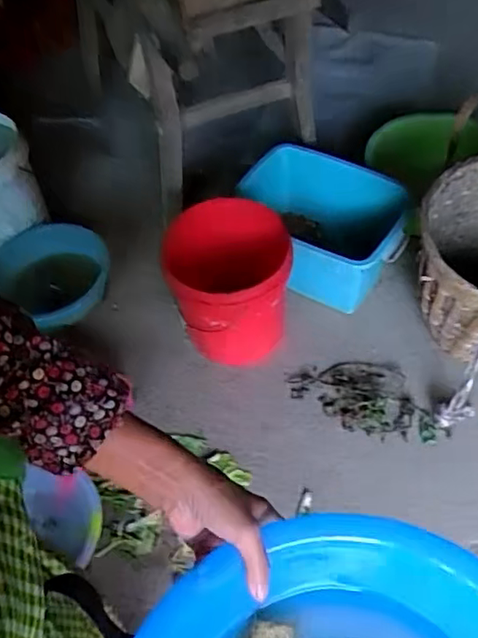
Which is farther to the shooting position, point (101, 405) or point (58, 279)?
point (58, 279)

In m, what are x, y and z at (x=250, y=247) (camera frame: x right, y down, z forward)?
(0.027, -0.164, 1.347)

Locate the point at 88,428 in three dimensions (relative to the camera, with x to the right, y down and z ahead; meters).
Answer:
(-0.112, 0.082, 0.433)

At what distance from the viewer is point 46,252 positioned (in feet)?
5.647

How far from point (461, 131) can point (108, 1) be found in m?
1.057

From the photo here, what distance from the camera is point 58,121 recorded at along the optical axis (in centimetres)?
203.6

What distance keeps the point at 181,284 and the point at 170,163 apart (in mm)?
422

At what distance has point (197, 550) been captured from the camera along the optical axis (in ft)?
1.583

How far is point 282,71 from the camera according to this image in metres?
1.505

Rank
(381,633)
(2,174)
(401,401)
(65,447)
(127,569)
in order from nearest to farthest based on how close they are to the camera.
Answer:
(65,447)
(381,633)
(127,569)
(401,401)
(2,174)

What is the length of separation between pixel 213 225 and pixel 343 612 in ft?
3.290

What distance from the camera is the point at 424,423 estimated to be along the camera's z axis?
1390 mm

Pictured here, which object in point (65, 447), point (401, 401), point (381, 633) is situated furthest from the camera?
point (401, 401)

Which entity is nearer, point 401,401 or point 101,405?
point 101,405

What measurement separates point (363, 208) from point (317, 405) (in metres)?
0.583

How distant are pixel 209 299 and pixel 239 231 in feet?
0.606

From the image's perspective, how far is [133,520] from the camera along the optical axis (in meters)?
1.309

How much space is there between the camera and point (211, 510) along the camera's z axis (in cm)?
45.9

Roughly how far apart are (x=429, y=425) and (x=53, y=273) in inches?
44.20

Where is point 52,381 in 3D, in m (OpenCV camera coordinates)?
(-0.138, 0.046, 0.430)

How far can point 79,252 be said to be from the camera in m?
1.756

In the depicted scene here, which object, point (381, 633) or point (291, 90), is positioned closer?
point (381, 633)

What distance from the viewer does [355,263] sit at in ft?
4.606
